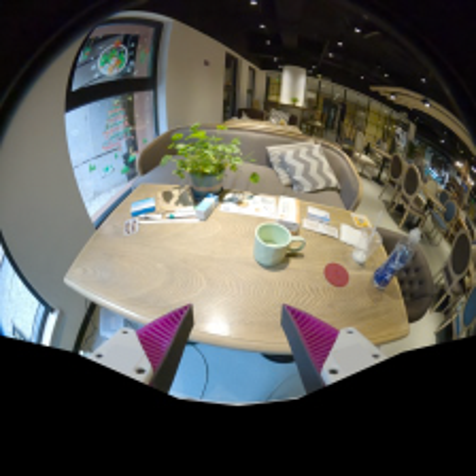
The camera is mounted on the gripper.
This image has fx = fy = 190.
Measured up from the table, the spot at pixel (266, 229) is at 6.1 centimetres.
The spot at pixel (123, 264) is 0.0 centimetres above the table.
